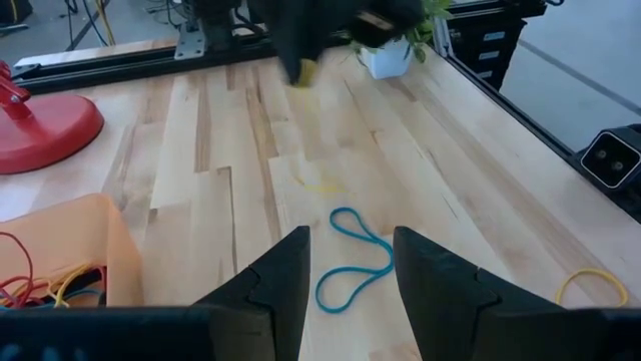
Horizontal alignment with the orange translucent bin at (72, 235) requires moving which way, left or right? Tell me briefly. Left for the orange translucent bin.
In gripper-forward terms, how far away is the orange translucent bin from the tips? Tell me briefly. The orange translucent bin is 5.5 in ahead.
